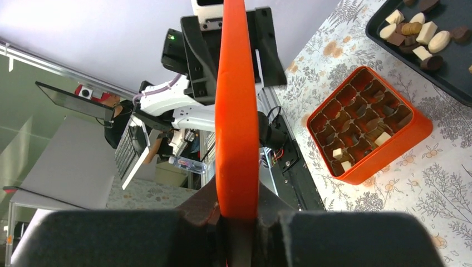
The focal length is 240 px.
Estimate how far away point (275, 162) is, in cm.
73.0
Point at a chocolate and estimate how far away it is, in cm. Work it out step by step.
Location: (431, 64)
Edges: (421, 68), (443, 60)
Apparent span = √((443 - 421)² + (68 - 60)²) = 23 px
Actual span ≈ 4.0 cm
Distance = focal length × actual span / apparent span = 240 × 4.0 / 23 = 41.7 cm
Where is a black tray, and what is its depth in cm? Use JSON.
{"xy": [451, 15], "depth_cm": 43.4}
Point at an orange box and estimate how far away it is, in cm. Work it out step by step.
Location: (364, 110)
Edges: (329, 96), (393, 159)
Apparent span = √((393 - 329)² + (159 - 96)²) = 90 px
Actual span ≈ 19.1 cm
Distance = focal length × actual span / apparent span = 240 × 19.1 / 90 = 50.9 cm
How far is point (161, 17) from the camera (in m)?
0.73
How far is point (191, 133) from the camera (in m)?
1.61
